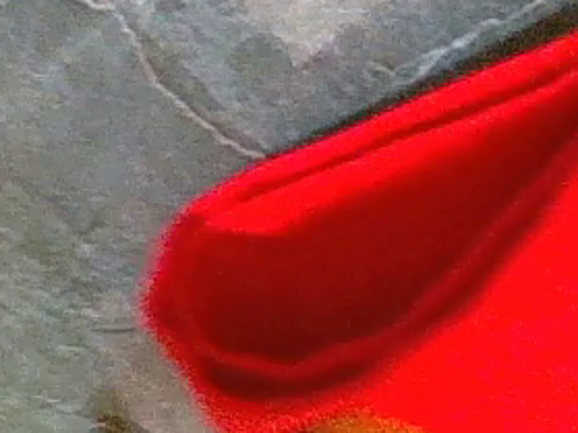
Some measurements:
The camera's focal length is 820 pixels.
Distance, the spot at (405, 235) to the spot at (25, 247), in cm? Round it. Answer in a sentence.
The direct distance between the spot at (405, 235) and the spot at (25, 247) works out to 4cm.

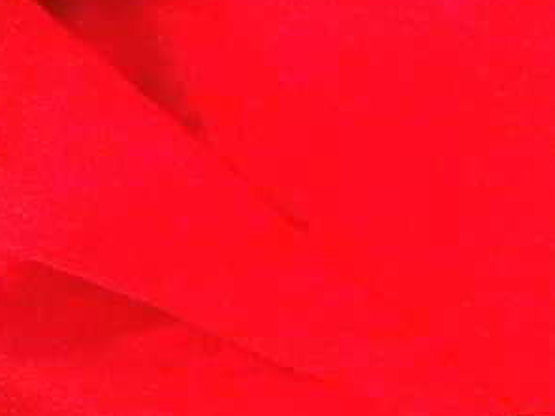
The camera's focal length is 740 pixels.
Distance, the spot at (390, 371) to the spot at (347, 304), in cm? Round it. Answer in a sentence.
The direct distance between the spot at (390, 371) and the spot at (347, 304) works out to 2cm.

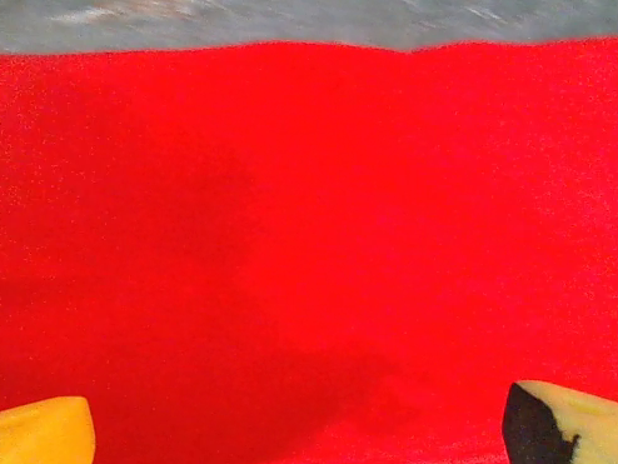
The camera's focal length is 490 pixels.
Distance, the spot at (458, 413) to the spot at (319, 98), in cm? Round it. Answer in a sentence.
The direct distance between the spot at (458, 413) and the spot at (319, 98) works out to 10cm.

